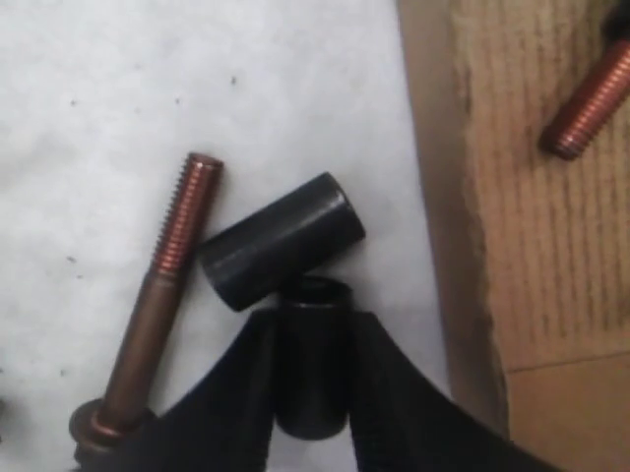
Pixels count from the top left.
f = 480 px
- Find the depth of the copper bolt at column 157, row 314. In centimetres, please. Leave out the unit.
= 11.0
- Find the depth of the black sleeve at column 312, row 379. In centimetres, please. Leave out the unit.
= 10.7
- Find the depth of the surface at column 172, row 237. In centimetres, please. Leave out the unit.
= 10.6
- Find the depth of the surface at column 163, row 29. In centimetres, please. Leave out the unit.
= 10.7
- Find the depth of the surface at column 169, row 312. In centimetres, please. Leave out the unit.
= 11.1
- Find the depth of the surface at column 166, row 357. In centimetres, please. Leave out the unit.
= 12.4
